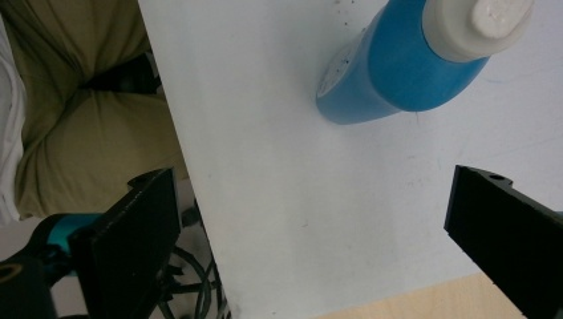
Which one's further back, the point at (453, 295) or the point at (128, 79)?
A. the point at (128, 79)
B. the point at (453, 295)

A

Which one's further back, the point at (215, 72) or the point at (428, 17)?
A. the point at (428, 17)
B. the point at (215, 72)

B

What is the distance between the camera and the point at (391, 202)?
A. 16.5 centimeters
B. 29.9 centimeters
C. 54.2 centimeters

B

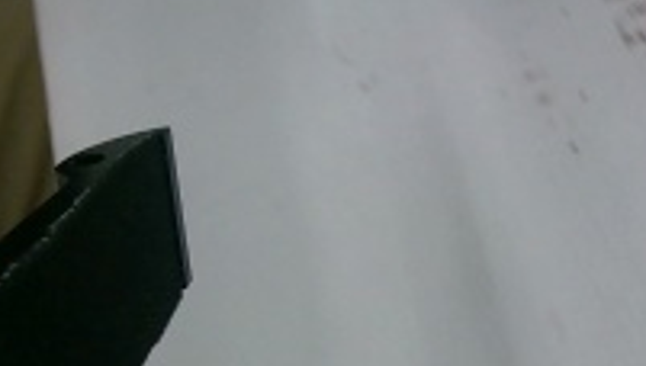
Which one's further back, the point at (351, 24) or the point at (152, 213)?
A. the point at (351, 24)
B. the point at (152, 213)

A

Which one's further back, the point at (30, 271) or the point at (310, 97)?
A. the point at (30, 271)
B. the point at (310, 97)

B

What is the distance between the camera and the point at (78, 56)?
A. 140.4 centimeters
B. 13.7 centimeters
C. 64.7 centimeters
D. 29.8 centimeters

D

